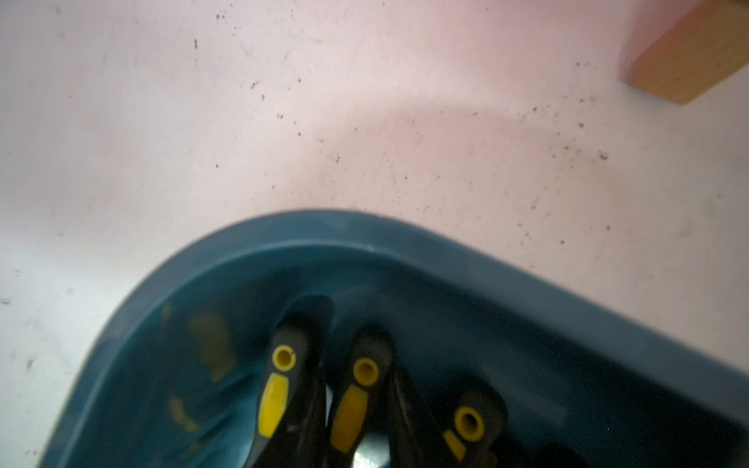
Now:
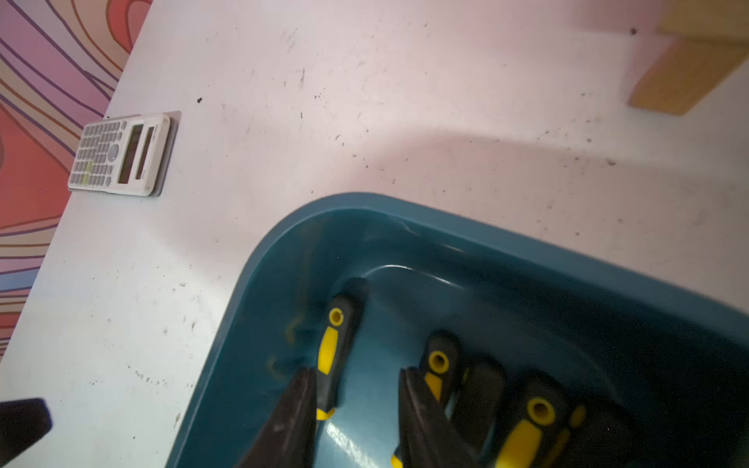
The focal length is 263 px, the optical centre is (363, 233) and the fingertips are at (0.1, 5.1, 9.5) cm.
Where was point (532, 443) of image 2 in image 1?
out of view
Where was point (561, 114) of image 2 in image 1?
[552, 87]
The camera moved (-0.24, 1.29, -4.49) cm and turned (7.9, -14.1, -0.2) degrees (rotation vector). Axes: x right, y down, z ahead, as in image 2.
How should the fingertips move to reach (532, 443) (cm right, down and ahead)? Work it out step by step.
Same point in image 1: out of view, so can't triangulate
Estimated depth ≈ 10.4 cm
Right of the camera ≈ 6.8 cm
Down from the camera ≈ 7.8 cm
Offset = (right, down, depth) - fingertips = (6.8, 7.8, 10.4) - (0.1, 5.1, 9.5) = (6.7, 2.7, 0.9) cm
Between the fingers? no
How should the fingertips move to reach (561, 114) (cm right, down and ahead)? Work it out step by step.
Same point in image 1: (552, 87)
Lens distortion: small
Without the rotation = (552, 87) rotated by (-7.9, 14.1, 0.2) degrees = (653, 104)
Disparity in x = 653 - 561 = 92 px
Pixels from centre = 653 - 363 = 290 px
Depth = (focal length × move right - pixels from centre × move ahead) / disparity = (263 × (-0.24) - 290 × (-4.49)) / 92 = (-63.12 - (-1302.1)) / 92 = 1238.98 / 92 = 13.5 cm
Right of the camera ≈ 10.3 cm
Down from the camera ≈ -5.7 cm
Offset = (right, down, depth) - fingertips = (10.3, -5.7, 13.5) - (0.1, 5.1, 9.5) = (10.2, -10.8, 4.0) cm
Between the fingers? no
